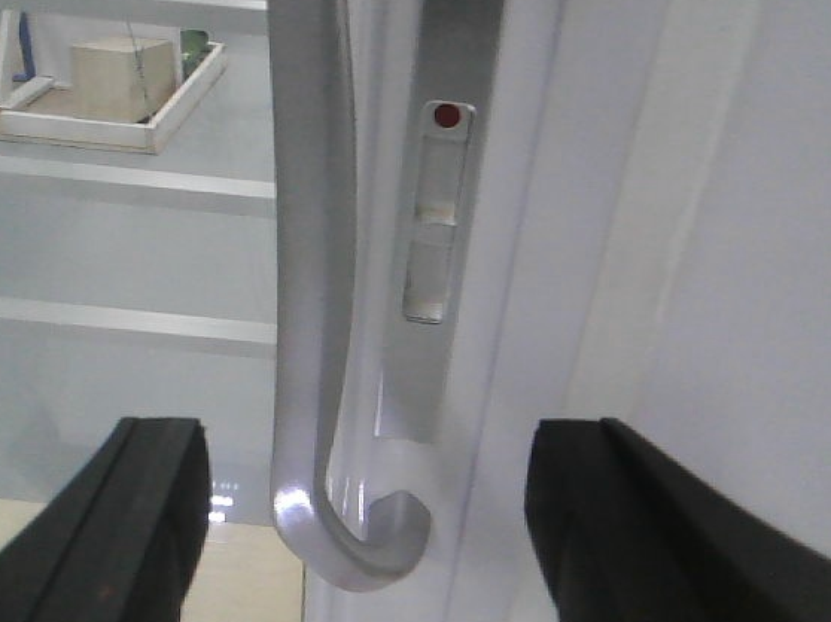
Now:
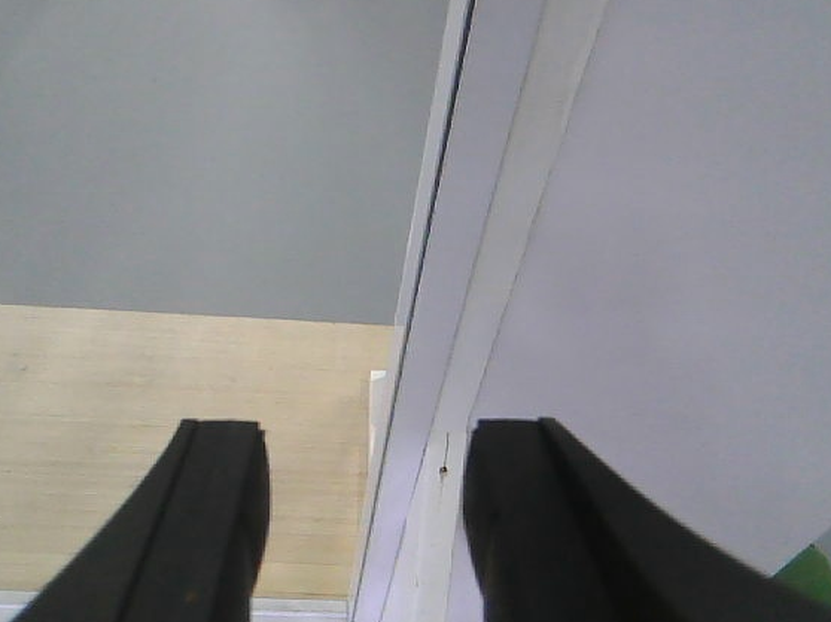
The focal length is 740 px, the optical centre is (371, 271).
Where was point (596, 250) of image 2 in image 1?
hidden
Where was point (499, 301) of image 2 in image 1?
hidden
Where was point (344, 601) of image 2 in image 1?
out of view
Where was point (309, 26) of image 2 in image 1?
hidden
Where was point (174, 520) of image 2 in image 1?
on the gripper
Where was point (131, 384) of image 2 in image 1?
hidden
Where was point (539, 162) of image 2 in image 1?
[627, 371]
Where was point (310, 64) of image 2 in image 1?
hidden
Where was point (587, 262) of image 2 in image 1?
hidden
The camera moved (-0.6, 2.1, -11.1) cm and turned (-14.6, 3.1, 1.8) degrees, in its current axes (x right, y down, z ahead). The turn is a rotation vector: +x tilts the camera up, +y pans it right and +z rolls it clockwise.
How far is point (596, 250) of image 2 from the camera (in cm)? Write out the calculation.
Match in image 1: hidden, so can't triangulate
Estimated depth ≈ 48.2 cm
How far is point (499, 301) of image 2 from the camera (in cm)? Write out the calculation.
Match in image 1: hidden, so can't triangulate
Estimated depth ≈ 51.0 cm
